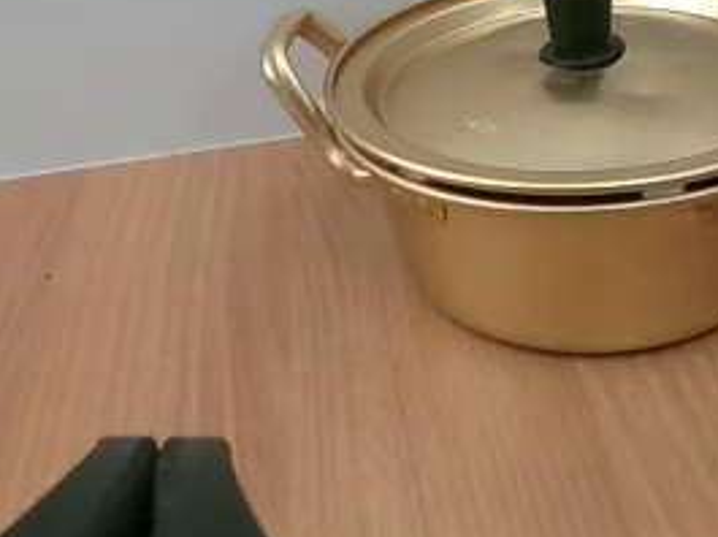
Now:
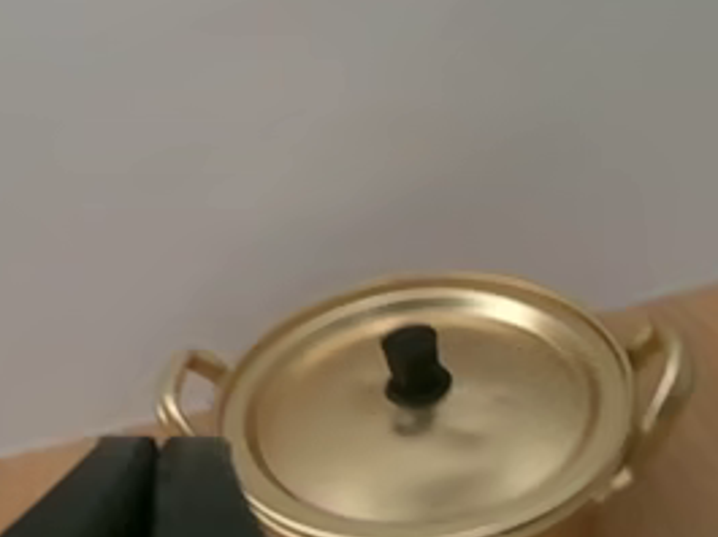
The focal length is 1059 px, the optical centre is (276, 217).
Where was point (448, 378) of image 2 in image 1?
[621, 46]
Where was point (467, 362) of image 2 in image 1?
[645, 38]
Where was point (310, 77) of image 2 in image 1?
out of view
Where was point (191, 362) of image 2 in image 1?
[303, 25]
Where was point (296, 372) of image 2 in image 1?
[429, 48]
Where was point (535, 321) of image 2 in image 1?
out of view
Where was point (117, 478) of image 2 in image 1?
on the gripper
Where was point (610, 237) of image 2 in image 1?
out of view
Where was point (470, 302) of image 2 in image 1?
out of view
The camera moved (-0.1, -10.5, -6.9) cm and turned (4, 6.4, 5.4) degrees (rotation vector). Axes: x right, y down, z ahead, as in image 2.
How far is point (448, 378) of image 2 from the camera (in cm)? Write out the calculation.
In image 1: (621, 46)
Lens distortion: small
With the camera's turn undone = (621, 46) rotated by (-4, -6.4, -5.4) degrees = (478, 100)
Disparity in y = 100 - 378 = -278 px
Pixels from centre = 100 - 217 = -117 px
Depth = (focal length * move down - pixels from centre * move ahead) / disparity = (1059 * (-10.5) - (-117) * (-6.9)) / (-278) = (-11119.5 - 807.3) / (-278) = -11926.8 / (-278) = 42.9 cm
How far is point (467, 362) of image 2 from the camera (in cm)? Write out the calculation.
In image 1: (645, 38)
Lens distortion: small
With the camera's turn undone = (645, 38) rotated by (-4, -6.4, -5.4) degrees = (500, 91)
Disparity in y = 91 - 362 = -271 px
Pixels from centre = 91 - 217 = -126 px
Depth = (focal length * move down - pixels from centre * move ahead) / disparity = (1059 * (-10.5) - (-126) * (-6.9)) / (-271) = (-11119.5 - 869.4) / (-271) = -11988.9 / (-271) = 44.2 cm
